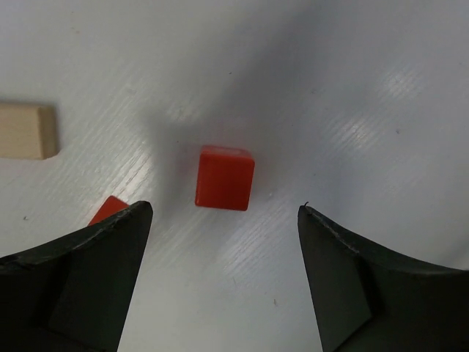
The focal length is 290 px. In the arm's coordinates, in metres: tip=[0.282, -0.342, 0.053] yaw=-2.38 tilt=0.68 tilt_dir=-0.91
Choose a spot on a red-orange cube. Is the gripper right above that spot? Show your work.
Red-orange cube: at (225, 177)
Where the gripper would land: (222, 206)
Gap right in the image ≈ 0.002 m
Gap up in the image ≈ 0.016 m
Image right, in the arm's axes = (cos(yaw), sin(yaw)) = (cos(-2.38), sin(-2.38)) = (-0.724, -0.690)
Image up, in the arm's axes = (-sin(yaw), cos(yaw)) = (0.690, -0.724)
Move = gap right × image right + gap up × image up = 0.002 × (-0.724, -0.690) + 0.016 × (0.690, -0.724) = (0.010, -0.013) m
Goal = tip + move = (0.282, -0.342) + (0.010, -0.013) = (0.292, -0.355) m
Length of the move = √(0.010² + (-0.013)²) = 0.016 m
Lined up (within 0.02 m)? 0.016 < 0.02, so yes
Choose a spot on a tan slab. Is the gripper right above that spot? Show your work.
Tan slab: at (28, 131)
Where the gripper would land: (222, 206)
Gap right in the image ≈ -0.103 m
Gap up in the image ≈ 0.039 m
Image right, in the arm's axes = (cos(yaw), sin(yaw)) = (cos(-2.38), sin(-2.38)) = (-0.724, -0.690)
Image up, in the arm's axes = (-sin(yaw), cos(yaw)) = (0.690, -0.724)
Move = gap right × image right + gap up × image up = -0.103 × (-0.724, -0.690) + 0.039 × (0.690, -0.724) = (0.101, 0.043) m
Goal = tip + move = (0.282, -0.342) + (0.101, 0.043) = (0.383, -0.299) m
Length of the move = √(0.101² + 0.043²) = 0.110 m
Lined up (within 0.02 m)? 0.110 ≥ 0.02, so no
